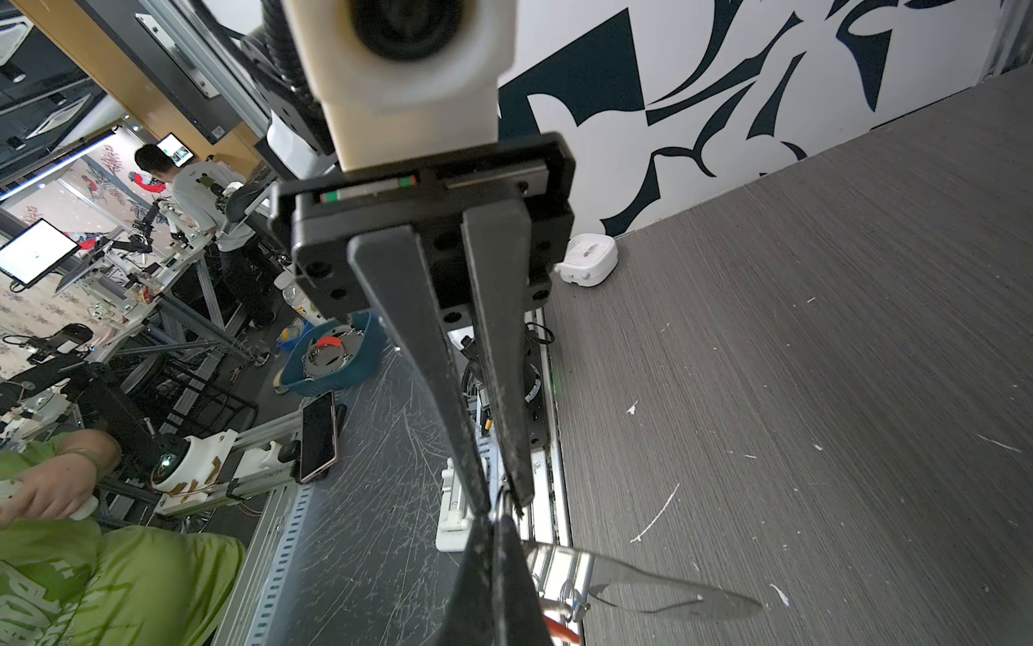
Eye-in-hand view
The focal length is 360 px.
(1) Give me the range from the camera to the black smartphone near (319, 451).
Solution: approximately 66.1 cm
